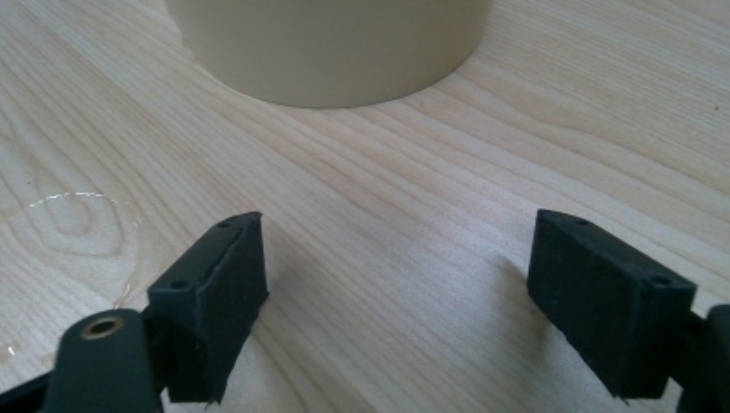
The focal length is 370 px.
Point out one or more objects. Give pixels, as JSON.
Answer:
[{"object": "faint wet ring", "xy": [69, 233]}]

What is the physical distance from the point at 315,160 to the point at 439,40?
5.8cm

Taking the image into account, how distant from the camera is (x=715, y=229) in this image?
4.43 inches

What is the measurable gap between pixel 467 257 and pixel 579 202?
42 mm

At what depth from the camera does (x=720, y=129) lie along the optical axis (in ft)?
0.431

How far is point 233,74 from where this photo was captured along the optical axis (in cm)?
13.4

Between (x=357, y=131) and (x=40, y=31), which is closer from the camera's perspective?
(x=357, y=131)

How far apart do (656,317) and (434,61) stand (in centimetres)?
10.2

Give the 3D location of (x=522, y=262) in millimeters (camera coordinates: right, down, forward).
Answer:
(46, 16, 108)

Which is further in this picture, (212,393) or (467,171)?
(467,171)

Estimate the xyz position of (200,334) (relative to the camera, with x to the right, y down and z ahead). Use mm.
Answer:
(-27, 21, 61)

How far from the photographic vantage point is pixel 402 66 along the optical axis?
0.126m

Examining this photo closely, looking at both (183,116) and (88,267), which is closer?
(88,267)

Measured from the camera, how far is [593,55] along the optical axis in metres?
0.150

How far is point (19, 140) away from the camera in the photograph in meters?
0.130

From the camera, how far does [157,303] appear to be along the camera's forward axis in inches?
2.38

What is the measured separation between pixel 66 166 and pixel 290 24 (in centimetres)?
9.0

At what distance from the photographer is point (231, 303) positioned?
0.237 feet
